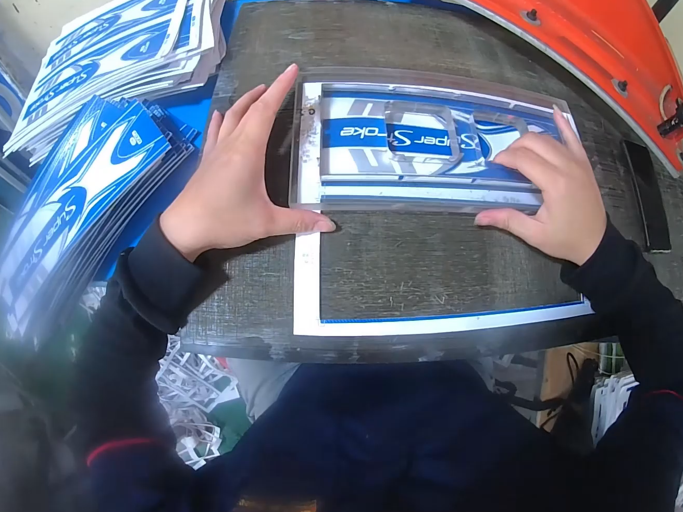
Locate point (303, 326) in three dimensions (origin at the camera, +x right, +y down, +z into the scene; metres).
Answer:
(-0.030, 0.057, 0.251)

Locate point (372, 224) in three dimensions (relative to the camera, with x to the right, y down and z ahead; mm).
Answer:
(27, -27, 274)

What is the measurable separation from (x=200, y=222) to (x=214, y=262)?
51 millimetres

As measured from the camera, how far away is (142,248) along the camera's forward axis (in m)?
0.219

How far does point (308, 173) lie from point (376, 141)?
0.222 ft

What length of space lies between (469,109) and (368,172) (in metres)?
0.128

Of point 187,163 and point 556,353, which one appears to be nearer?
point 187,163

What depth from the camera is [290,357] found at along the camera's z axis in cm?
24.9

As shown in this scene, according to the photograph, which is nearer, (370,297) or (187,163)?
(370,297)

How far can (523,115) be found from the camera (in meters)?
0.284

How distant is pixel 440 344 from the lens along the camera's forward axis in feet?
0.835

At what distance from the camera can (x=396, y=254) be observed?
0.270 metres

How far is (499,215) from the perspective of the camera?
254mm

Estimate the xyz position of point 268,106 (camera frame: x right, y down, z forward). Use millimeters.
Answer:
(-56, -116, 224)

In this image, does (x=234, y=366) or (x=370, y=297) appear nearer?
(x=370, y=297)

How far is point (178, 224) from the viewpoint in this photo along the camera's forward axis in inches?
8.49

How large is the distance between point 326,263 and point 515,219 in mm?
168

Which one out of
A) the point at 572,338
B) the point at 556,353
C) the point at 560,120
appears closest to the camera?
the point at 560,120

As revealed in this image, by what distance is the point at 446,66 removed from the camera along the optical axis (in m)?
0.311

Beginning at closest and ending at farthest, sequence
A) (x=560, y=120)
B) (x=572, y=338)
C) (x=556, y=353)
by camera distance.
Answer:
1. (x=560, y=120)
2. (x=572, y=338)
3. (x=556, y=353)

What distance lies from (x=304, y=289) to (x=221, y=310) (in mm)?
73

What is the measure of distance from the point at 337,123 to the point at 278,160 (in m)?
0.064

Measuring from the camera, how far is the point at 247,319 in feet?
0.830
